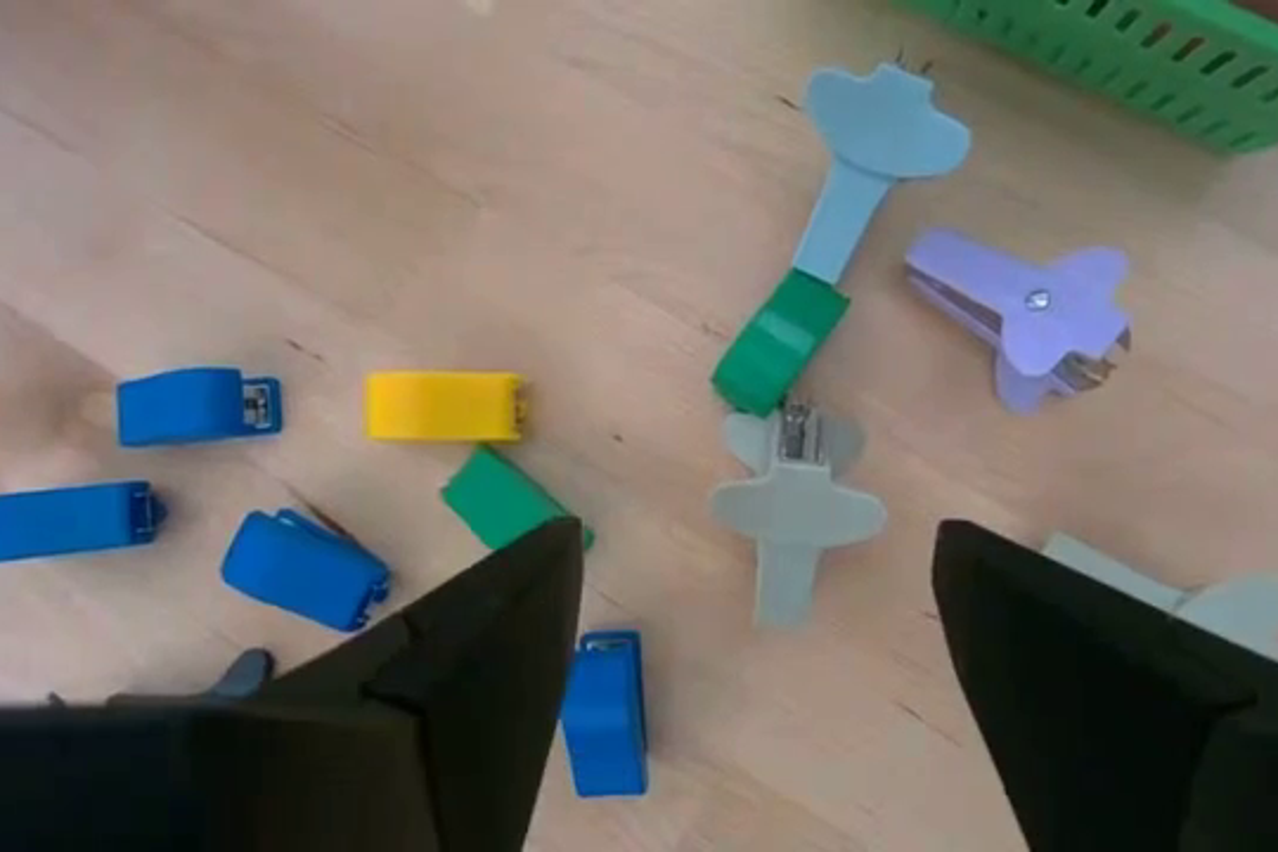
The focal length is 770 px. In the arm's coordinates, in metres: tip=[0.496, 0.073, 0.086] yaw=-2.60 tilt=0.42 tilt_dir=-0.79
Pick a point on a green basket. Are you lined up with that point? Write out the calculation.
Green basket: at (1253, 84)
Spot straight below the gripper: (773, 519)
Error right in the picture ≈ 0.101 m
Error up in the picture ≈ 0.094 m
Picture right, in the arm's axes = (cos(yaw), sin(yaw)) = (cos(-2.60), sin(-2.60)) = (-0.857, -0.516)
Picture up, in the arm's axes = (-sin(yaw), cos(yaw)) = (0.516, -0.857)
Move = error right · picture right + error up · picture up = 0.101 · (-0.857, -0.516) + 0.094 · (0.516, -0.857) = (-0.038, -0.133) m
Goal = tip + move = (0.496, 0.073) + (-0.038, -0.133) = (0.458, -0.060) m
Length of the move = √((-0.038)² + (-0.133)²) = 0.138 m
Lined up (within 0.02 m)? 0.138 ≥ 0.02, so no
